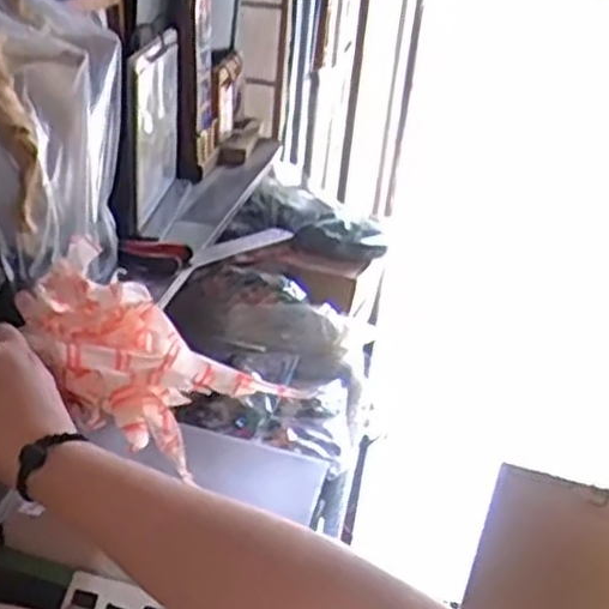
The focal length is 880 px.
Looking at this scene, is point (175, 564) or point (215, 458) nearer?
point (175, 564)

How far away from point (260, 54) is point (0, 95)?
0.901 m

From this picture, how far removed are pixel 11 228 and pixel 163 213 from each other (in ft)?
1.195

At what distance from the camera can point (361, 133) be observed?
167.4 centimetres

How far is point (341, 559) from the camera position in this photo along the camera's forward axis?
432 mm

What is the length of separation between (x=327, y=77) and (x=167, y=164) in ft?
1.663

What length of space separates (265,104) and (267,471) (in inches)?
29.85

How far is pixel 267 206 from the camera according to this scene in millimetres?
1346

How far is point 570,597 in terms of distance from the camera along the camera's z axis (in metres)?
1.785

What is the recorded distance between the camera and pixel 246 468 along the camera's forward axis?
0.946m

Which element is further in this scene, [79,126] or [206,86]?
[206,86]

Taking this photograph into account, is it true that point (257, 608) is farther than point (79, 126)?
No

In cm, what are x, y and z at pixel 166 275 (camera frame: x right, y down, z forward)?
(-14.0, -2.9, 88.9)

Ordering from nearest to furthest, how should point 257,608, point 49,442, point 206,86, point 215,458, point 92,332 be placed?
point 257,608 → point 49,442 → point 92,332 → point 215,458 → point 206,86

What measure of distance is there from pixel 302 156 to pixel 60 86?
31.48 inches

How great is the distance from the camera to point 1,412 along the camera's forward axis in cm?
51.7

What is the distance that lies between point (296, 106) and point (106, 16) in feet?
1.717

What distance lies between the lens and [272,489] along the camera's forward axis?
93.4 cm

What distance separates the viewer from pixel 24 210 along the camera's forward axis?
27.67 inches

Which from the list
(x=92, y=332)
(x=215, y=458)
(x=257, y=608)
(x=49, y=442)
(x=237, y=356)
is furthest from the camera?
(x=237, y=356)

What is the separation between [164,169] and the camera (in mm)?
1172

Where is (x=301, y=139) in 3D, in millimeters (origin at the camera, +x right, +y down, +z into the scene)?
(-9, -265, 1494)

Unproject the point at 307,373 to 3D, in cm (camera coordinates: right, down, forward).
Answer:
(0.3, 9.2, 117.1)
